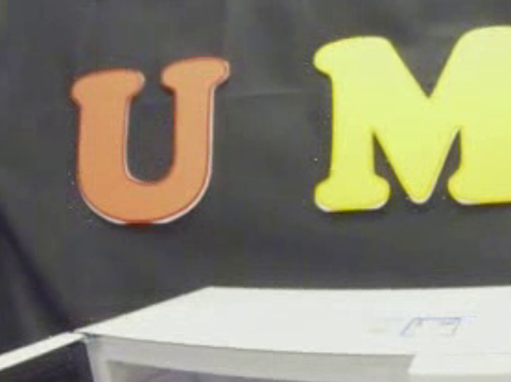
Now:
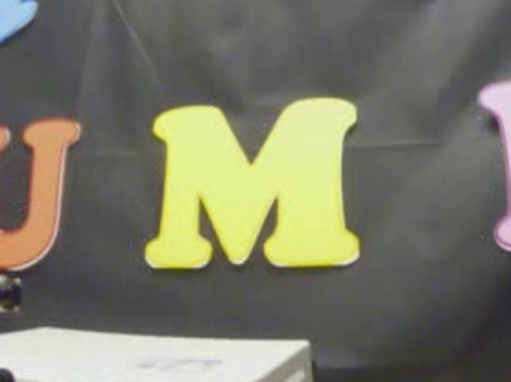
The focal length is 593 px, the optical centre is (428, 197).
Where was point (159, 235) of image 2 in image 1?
[330, 175]
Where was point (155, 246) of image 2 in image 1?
[326, 187]
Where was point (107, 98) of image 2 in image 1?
[257, 33]
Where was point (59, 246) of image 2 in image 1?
[213, 193]
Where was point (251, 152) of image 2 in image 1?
[427, 84]
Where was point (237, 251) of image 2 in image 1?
[418, 190]
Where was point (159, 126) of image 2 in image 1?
[321, 59]
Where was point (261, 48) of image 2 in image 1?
out of view
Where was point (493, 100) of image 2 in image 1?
out of view
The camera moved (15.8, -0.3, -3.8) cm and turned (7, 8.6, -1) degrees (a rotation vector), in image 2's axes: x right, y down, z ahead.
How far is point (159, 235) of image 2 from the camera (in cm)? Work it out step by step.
Match in image 1: (330, 175)
Lens distortion: too large to triangulate
Depth by eye ≈ 90.6 cm
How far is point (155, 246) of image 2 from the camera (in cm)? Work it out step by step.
Match in image 1: (326, 187)
Lens distortion: too large to triangulate
Depth by eye ≈ 90.2 cm
